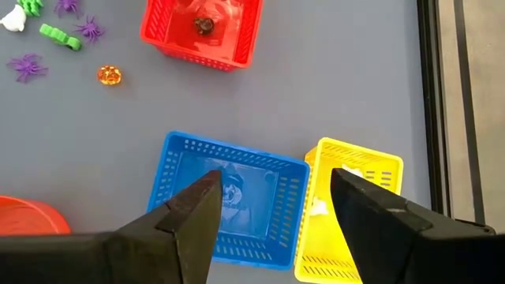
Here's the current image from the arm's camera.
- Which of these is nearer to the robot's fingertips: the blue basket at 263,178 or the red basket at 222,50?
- The blue basket
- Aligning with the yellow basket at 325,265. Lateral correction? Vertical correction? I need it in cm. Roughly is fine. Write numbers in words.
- Right eight centimetres, down nineteen centimetres
